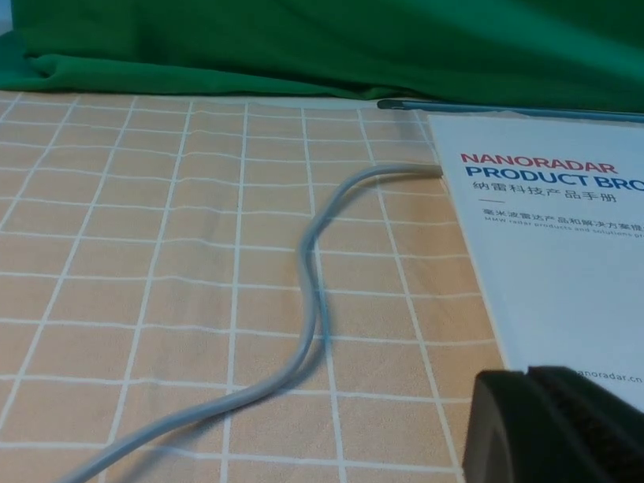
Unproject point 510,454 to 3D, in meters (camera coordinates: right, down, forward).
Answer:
(0.024, 0.028, 0.096)

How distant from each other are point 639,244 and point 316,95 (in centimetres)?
27.7

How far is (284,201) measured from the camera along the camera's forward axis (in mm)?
416

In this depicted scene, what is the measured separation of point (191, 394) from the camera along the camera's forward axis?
0.914 feet

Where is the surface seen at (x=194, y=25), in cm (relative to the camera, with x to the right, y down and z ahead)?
(-9.8, -16.6, 54.0)

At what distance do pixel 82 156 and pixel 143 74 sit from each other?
0.12m

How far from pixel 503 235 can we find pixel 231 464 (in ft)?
0.61

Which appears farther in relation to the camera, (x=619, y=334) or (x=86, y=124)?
(x=86, y=124)

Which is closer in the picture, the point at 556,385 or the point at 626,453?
the point at 626,453

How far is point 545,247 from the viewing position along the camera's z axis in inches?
14.15

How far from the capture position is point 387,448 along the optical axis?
267mm

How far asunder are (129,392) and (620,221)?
267 millimetres

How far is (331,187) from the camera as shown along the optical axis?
0.44m

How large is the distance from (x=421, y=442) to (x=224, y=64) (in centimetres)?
37.9

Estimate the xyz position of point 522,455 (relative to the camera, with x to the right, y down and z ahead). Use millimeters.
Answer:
(26, 28, 95)

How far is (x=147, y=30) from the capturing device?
1.752ft

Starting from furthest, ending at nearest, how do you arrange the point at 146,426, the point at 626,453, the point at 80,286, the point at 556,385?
the point at 80,286
the point at 146,426
the point at 556,385
the point at 626,453

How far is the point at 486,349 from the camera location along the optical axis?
1.045 feet

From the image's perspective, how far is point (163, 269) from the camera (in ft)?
1.14

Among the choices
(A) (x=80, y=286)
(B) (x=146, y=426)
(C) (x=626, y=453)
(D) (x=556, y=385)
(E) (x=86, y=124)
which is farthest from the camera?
(E) (x=86, y=124)

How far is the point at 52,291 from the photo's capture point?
322 mm

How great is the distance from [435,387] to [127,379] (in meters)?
0.12

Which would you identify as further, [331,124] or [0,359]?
[331,124]
